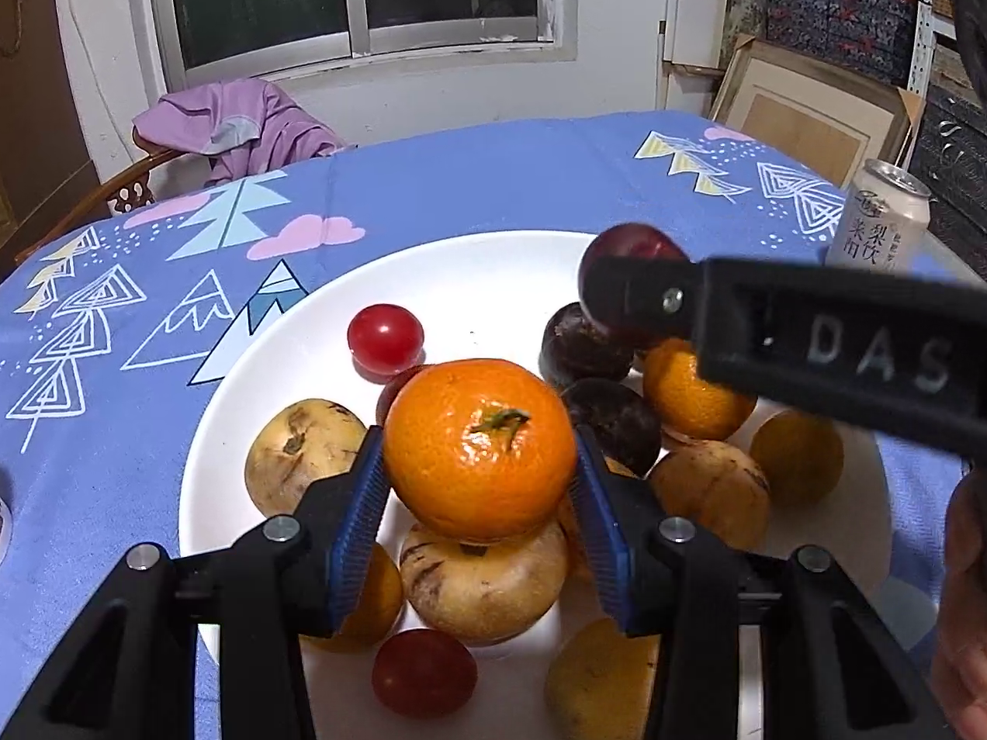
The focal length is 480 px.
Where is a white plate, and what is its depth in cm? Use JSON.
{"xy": [483, 295], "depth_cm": 24.1}
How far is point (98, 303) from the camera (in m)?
0.28
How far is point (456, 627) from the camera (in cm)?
10.5
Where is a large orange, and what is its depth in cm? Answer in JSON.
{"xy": [478, 441], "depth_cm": 9.5}
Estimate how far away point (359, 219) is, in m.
0.34
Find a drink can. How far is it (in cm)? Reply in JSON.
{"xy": [883, 221], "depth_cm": 21.4}
